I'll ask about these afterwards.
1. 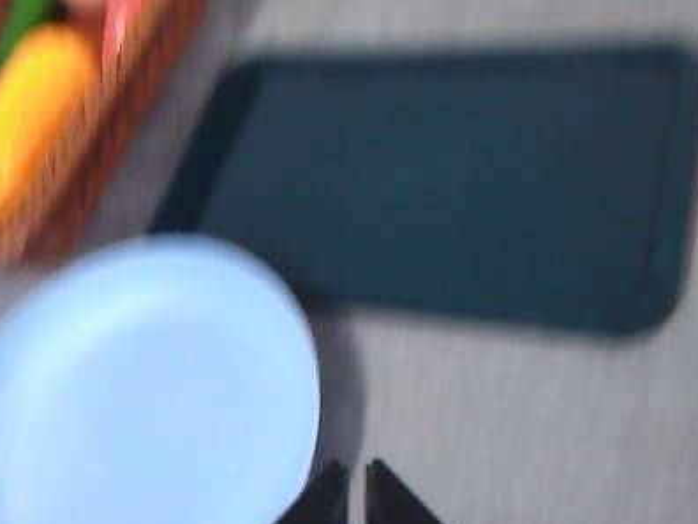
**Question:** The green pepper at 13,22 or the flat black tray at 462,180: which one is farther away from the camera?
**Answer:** The green pepper.

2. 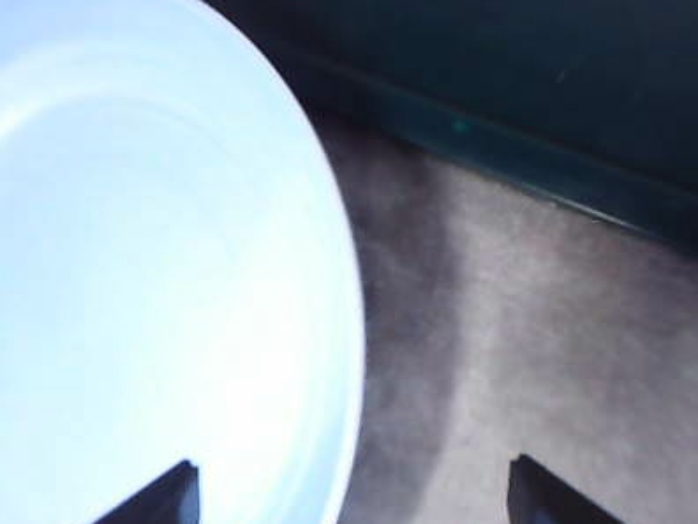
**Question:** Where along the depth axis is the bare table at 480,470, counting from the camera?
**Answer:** 6.9 inches.

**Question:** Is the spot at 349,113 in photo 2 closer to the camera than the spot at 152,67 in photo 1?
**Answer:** Yes.

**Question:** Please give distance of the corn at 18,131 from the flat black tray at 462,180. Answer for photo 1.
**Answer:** 9.3 inches.

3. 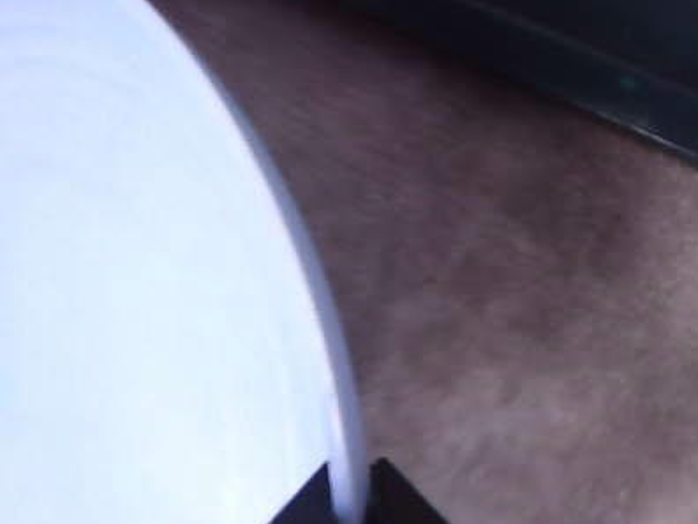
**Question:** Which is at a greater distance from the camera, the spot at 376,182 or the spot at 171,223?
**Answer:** The spot at 376,182.

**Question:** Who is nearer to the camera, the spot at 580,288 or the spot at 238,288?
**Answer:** The spot at 238,288.

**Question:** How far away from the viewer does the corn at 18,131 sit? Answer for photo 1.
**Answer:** 16.8 inches.

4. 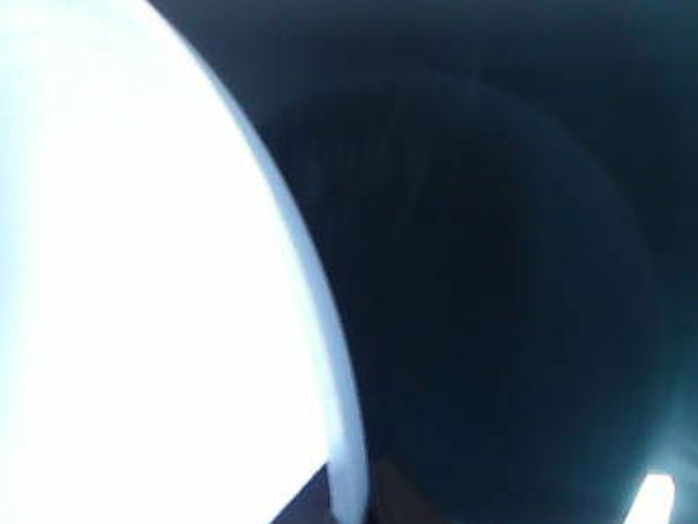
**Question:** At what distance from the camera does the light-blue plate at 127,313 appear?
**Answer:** 6.3 inches.

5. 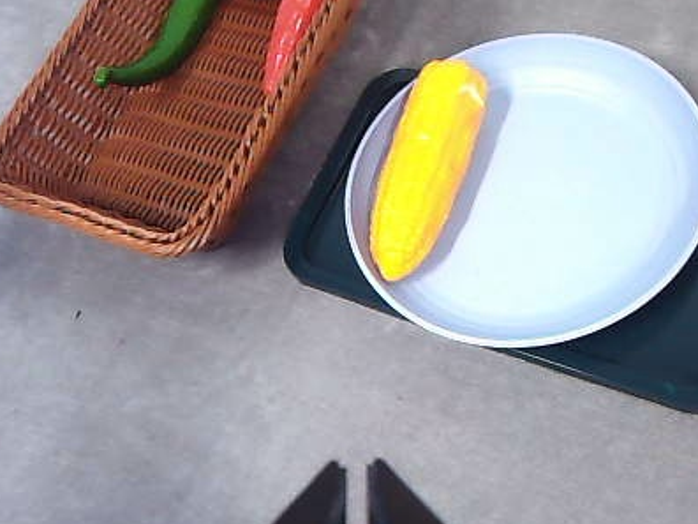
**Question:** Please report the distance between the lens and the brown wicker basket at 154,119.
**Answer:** 22.4 inches.

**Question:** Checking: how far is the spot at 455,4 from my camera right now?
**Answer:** 21.8 inches.

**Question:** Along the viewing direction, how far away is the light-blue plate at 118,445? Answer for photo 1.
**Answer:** 14.8 inches.

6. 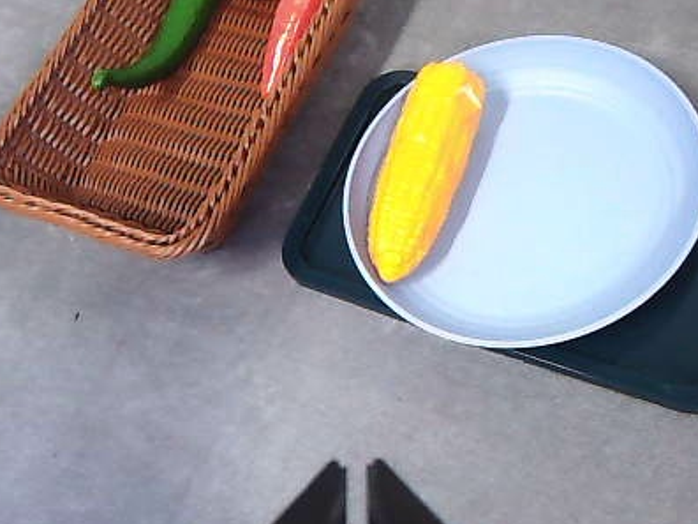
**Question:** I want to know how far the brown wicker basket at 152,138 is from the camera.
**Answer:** 22.1 inches.

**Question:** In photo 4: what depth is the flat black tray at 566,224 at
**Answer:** 6.6 inches.

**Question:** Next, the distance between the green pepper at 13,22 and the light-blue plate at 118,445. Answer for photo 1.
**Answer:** 11.9 inches.

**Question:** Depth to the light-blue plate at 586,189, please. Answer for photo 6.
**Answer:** 17.7 inches.

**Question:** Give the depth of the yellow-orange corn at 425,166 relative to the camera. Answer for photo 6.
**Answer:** 17.3 inches.

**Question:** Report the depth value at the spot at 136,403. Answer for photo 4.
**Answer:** 6.3 inches.

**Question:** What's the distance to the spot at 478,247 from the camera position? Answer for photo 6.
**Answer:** 17.8 inches.

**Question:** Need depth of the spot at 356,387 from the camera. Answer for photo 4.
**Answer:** 7.8 inches.

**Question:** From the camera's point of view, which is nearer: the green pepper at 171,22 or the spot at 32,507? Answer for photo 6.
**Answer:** The spot at 32,507.

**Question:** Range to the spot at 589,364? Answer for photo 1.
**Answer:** 12.5 inches.

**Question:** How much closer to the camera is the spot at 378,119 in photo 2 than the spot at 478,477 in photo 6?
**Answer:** 8.2 inches.

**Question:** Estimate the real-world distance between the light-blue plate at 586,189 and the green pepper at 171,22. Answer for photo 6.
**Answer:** 12.3 inches.

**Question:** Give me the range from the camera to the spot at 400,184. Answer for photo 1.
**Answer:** 15.4 inches.

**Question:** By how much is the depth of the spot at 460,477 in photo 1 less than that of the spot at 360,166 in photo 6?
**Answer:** 6.3 inches.

